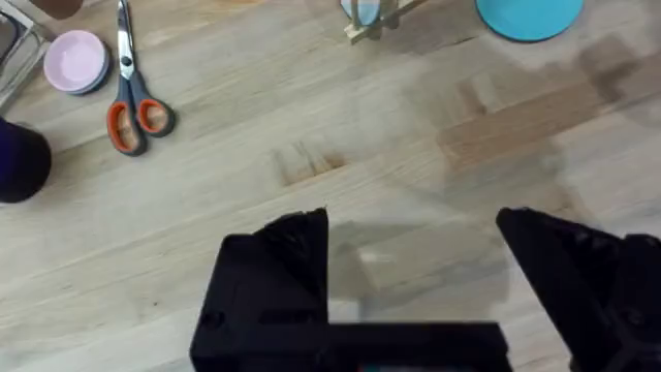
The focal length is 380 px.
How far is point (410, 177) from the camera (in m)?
0.408
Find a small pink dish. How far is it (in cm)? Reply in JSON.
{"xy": [75, 60], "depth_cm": 46.6}
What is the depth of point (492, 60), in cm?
42.0
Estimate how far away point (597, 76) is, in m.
0.405
